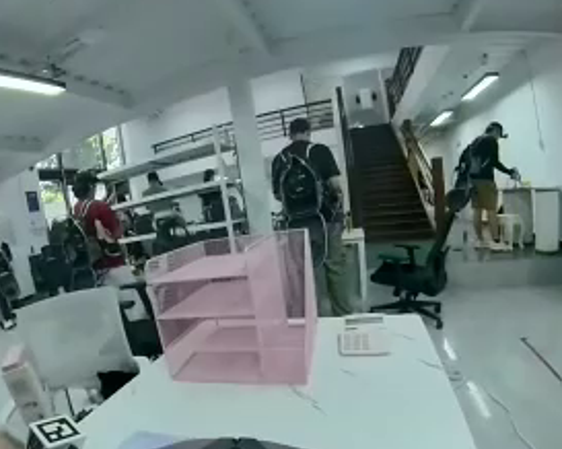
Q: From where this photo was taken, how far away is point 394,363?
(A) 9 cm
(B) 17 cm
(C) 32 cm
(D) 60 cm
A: D
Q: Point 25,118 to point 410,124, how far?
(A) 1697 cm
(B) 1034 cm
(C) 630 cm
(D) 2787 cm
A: C
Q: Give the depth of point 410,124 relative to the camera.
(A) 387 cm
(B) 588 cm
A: B
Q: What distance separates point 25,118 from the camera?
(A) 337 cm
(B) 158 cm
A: A
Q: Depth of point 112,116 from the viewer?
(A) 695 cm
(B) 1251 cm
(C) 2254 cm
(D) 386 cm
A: D
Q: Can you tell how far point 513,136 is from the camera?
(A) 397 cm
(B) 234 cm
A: A
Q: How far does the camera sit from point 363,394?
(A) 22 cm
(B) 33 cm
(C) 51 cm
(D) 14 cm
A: C
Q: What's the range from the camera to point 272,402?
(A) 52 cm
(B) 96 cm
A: A
